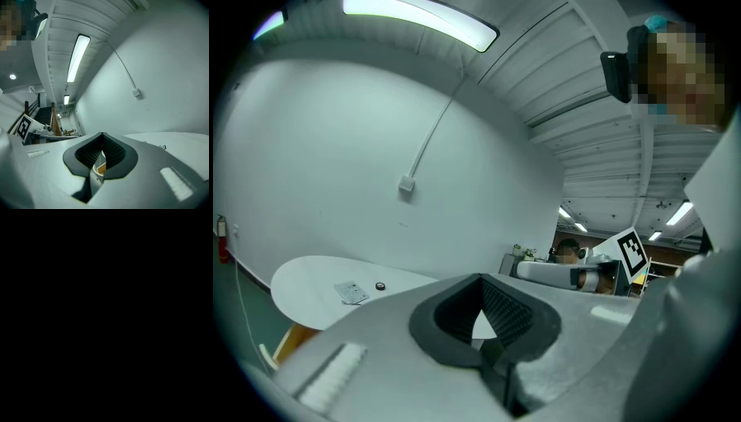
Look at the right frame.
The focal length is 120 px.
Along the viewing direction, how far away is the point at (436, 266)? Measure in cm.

87.0cm

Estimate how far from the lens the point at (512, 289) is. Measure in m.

0.085m

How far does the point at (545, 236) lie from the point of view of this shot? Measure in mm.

1549mm

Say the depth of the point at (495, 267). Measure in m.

1.147m

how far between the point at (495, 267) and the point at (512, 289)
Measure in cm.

117.3cm

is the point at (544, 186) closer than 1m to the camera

Nope

